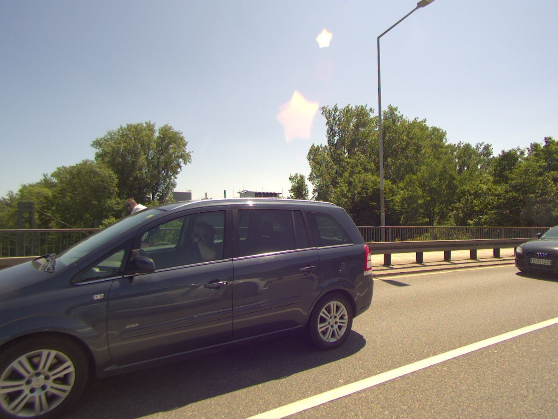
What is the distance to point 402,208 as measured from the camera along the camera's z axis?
50132mm

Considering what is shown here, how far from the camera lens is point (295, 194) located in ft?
151

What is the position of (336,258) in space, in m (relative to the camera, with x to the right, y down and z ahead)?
(0.64, 0.52, 3.79)

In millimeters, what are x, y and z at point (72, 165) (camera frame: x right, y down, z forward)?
(-46612, -9582, 78394)

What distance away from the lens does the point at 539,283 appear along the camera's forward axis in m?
7.53

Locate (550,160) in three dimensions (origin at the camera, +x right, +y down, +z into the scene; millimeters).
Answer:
(26230, -4528, 32747)

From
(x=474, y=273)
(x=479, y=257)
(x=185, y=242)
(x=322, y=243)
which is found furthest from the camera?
(x=479, y=257)

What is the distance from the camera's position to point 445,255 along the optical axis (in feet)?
35.8

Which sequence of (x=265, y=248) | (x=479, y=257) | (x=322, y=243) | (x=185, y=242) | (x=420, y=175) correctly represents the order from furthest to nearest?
(x=420, y=175) → (x=479, y=257) → (x=322, y=243) → (x=265, y=248) → (x=185, y=242)

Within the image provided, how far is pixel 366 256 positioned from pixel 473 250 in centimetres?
1130

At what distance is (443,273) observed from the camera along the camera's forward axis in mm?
8662

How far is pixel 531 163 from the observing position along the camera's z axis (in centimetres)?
2791

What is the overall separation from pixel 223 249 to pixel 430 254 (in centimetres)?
946

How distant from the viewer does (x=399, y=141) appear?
7124 cm

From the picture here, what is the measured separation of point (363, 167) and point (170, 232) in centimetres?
5125

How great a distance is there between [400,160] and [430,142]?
31.7ft

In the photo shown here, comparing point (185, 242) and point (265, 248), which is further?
point (265, 248)

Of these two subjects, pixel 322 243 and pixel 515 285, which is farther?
pixel 515 285

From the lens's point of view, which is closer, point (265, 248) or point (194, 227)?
point (194, 227)

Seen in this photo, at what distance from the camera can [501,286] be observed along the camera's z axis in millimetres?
7105

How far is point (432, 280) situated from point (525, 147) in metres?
35.5

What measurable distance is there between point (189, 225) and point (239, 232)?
0.72 meters

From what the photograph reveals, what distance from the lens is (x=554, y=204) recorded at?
27.3m
